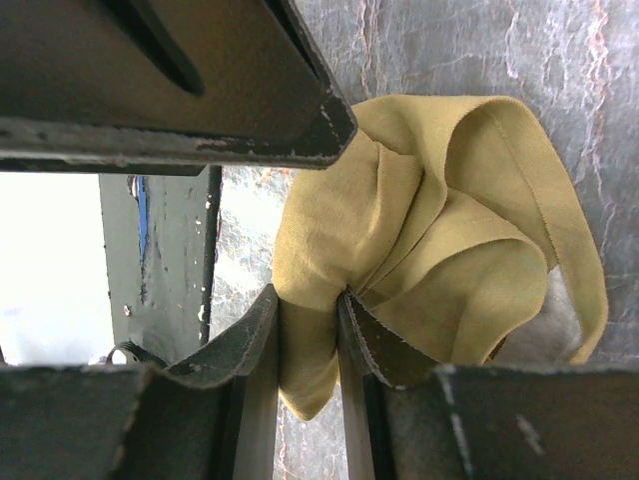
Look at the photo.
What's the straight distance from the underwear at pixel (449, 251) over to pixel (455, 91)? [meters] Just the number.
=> 0.046
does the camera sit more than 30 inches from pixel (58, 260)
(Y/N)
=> N.
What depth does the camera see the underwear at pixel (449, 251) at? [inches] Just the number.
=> 4.4
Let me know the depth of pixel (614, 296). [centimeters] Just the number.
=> 10.1
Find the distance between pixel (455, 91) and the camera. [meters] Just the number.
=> 0.112
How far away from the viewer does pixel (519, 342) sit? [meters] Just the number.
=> 0.119
